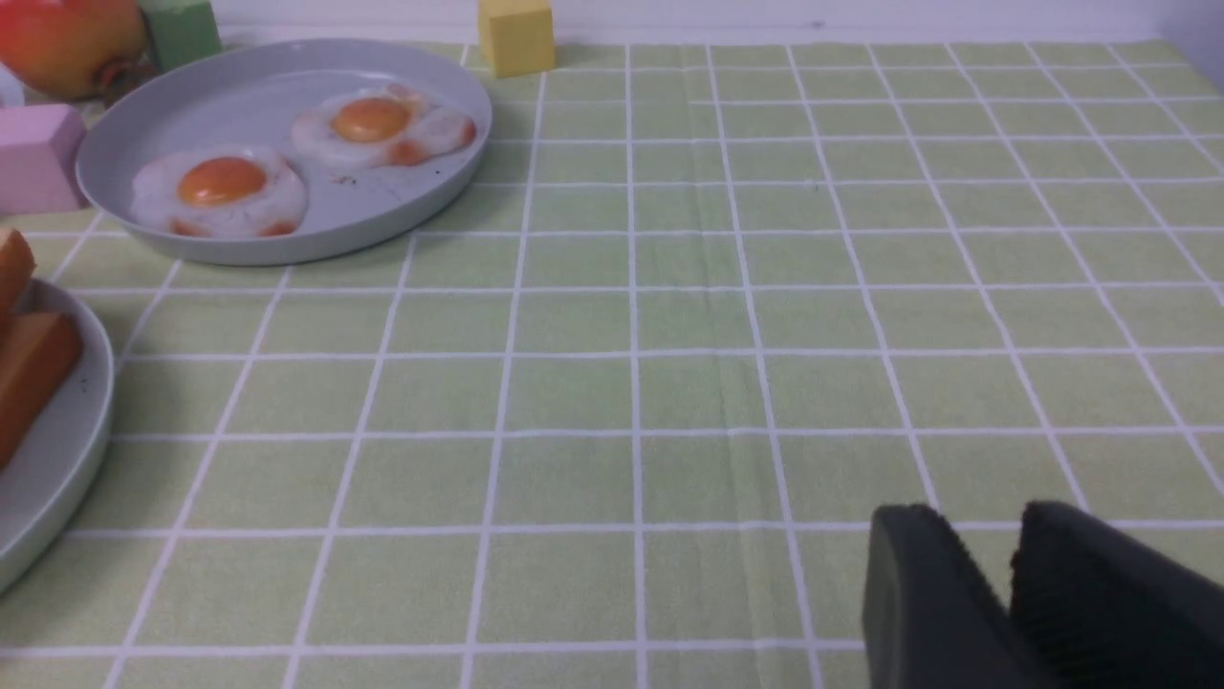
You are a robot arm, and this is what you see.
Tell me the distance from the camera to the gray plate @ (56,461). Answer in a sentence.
Looking through the camera, the gray plate @ (56,461) is about 28.4 centimeters away.
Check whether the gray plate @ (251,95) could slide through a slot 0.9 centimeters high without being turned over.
Nope.
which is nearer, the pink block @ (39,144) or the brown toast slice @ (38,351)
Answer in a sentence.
Of the pink block @ (39,144) and the brown toast slice @ (38,351), the shallower in depth is the brown toast slice.
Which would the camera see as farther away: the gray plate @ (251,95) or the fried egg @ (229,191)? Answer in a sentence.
Between the fried egg @ (229,191) and the gray plate @ (251,95), the one that lies farther from the camera is the gray plate.
